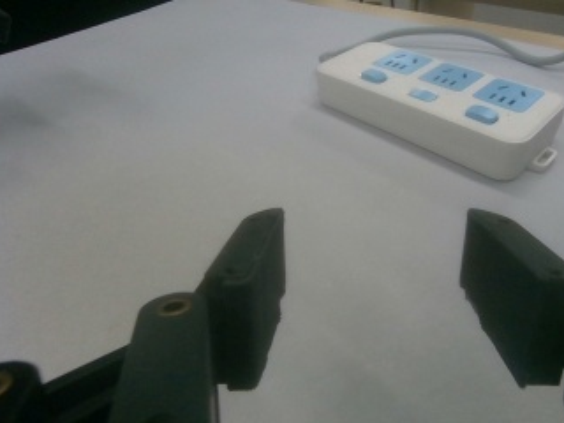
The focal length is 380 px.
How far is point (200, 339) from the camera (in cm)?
6.0
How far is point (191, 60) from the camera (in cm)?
37.9
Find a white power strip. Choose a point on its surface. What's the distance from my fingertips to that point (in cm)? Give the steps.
Where the fingertips would meet: at (369, 240), depth ≈ 11.2 cm
White power strip: at (476, 117), depth ≈ 22.2 cm
Forward = object depth - fingertip depth = 22.2 - 11.2 = 11.0 cm
Right of the fingertips ≈ 7.1 cm
Down from the fingertips ≈ -6.4 cm
Straight-line distance = √(forward² + right² + down²) = √(11.0² + 7.1² + (-6.4)²) = 14.6 cm
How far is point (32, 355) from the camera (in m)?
0.164
